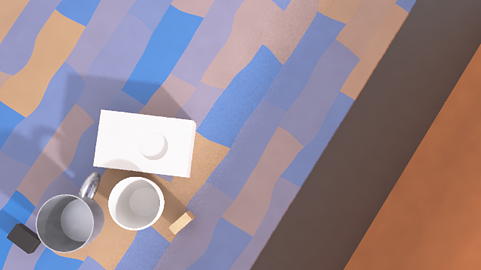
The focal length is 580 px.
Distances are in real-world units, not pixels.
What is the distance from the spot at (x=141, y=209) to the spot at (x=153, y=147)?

105 mm

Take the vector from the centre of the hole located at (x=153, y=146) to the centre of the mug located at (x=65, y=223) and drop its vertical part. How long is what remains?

158 mm

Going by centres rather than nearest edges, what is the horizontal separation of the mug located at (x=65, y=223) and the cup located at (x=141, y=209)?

97 mm

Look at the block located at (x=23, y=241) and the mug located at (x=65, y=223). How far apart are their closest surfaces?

29 mm

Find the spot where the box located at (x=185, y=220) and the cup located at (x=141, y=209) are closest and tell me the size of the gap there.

19 mm

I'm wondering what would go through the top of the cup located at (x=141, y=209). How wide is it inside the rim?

69 mm

